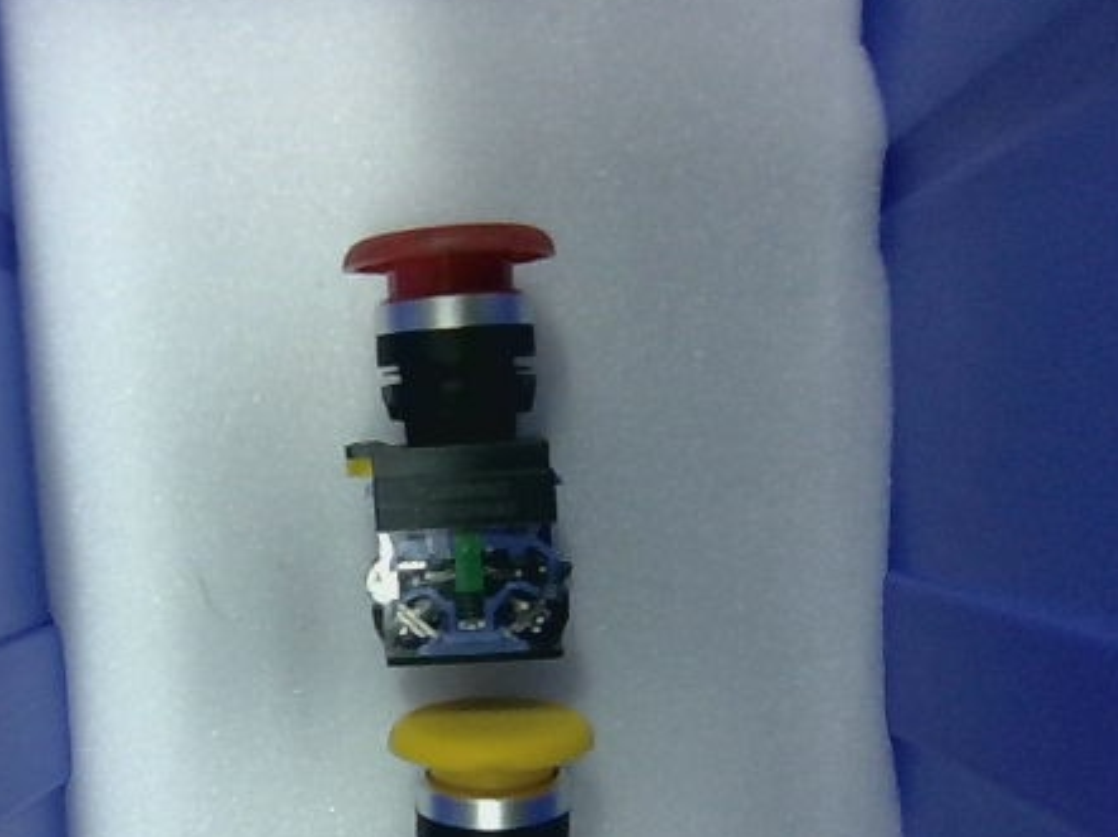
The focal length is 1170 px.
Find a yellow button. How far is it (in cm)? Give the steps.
Location: (484, 747)
Edges: (390, 747), (590, 747)
Apparent size = 590 - 390 = 200 px
Real size ≈ 3.8 cm
Depth = focal length × real size / apparent size = 1170 × 3.8 / 200 = 22.2 cm
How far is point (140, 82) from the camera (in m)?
0.233
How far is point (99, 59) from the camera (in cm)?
23.2
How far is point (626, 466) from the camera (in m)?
0.237
